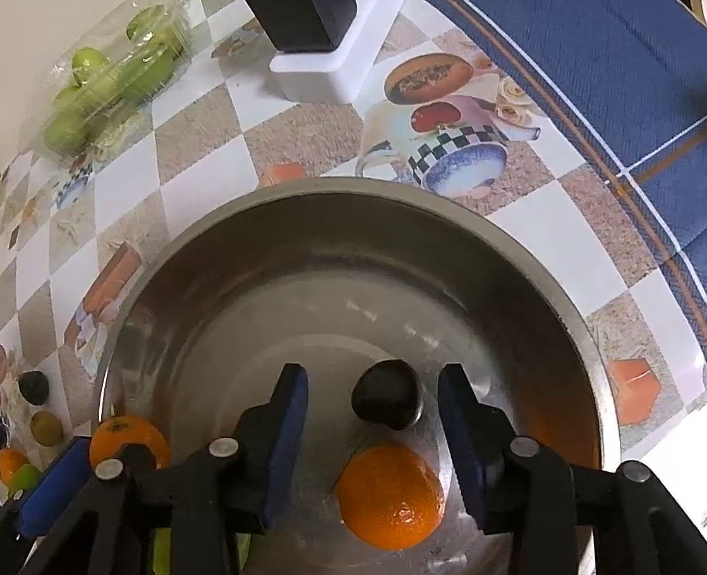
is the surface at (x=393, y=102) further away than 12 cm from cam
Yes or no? Yes
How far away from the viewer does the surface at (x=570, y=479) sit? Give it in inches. Around 2.4 in
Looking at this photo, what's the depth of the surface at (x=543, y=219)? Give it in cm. Around 15.8 cm
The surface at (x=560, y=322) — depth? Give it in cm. Around 11.8 cm
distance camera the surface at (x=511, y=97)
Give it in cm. Around 17.8 cm
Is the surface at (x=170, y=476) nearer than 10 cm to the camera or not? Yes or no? Yes
